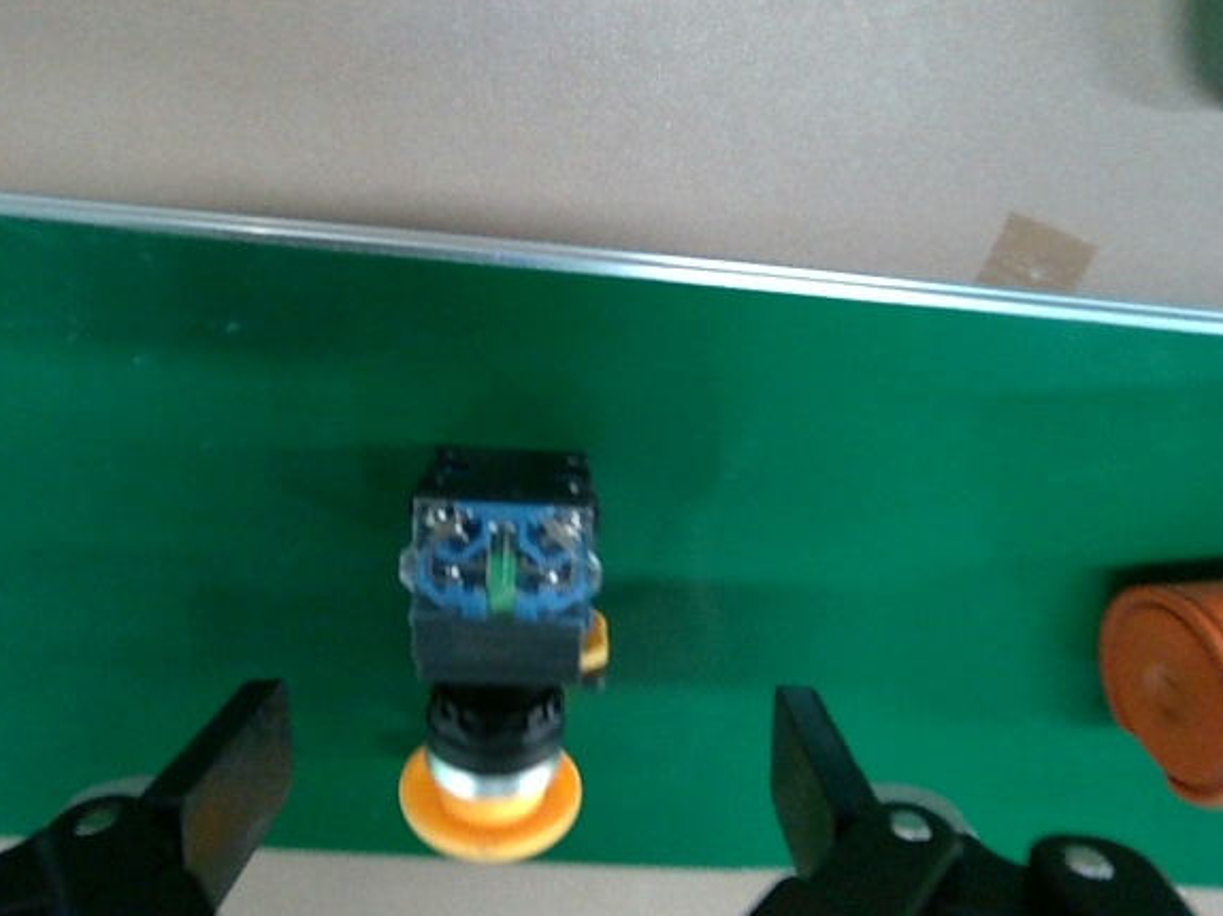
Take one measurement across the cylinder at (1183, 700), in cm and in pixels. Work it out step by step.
Real size: about 4.7 cm
Edge pixels: (1183, 582), (1183, 797)
Apparent size = 797 - 582 = 215 px
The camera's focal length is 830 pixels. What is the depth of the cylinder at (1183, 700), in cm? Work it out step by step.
Depth = focal length * real size / apparent size = 830 * 4.7 / 215 = 18.1 cm
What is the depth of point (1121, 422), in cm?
17.6
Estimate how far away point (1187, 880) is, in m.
0.219
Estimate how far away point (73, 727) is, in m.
0.194
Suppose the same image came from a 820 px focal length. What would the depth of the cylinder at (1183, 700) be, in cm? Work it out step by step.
Depth = focal length * real size / apparent size = 820 * 4.7 / 215 = 17.9 cm
